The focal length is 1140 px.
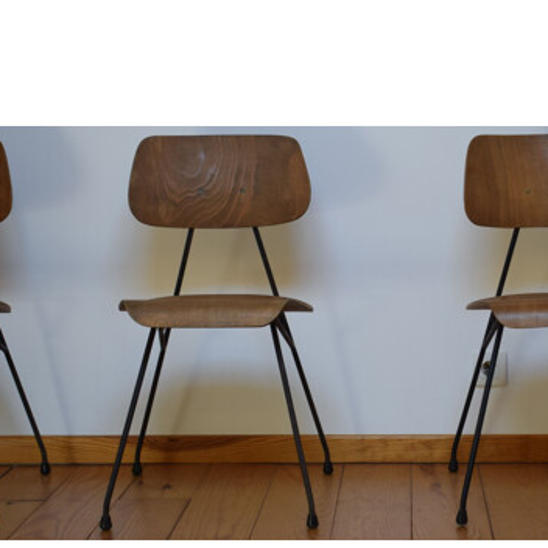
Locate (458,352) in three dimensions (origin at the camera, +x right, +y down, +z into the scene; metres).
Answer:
(0.49, 0.21, 3.04)

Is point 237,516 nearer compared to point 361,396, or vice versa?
point 237,516

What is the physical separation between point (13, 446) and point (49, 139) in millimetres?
835

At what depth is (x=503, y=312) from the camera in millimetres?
2471

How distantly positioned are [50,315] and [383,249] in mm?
921

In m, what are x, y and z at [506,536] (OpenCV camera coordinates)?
(0.49, 0.56, 2.36)

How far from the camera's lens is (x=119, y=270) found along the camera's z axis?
124 inches

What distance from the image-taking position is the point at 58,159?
3.17 metres

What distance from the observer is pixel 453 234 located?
9.95 feet

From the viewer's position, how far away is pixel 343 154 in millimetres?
3053

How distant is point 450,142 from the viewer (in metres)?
3.01

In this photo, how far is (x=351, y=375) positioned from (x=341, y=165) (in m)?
0.56

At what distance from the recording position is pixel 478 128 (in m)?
2.99

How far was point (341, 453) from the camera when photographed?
3.06 m

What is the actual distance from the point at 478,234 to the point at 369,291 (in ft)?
1.09

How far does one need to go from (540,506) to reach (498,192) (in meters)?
0.78

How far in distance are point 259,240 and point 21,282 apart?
0.70 meters

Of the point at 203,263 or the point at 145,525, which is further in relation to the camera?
the point at 203,263

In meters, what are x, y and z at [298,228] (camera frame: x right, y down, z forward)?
(0.07, -0.12, 3.10)

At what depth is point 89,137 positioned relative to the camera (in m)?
3.14
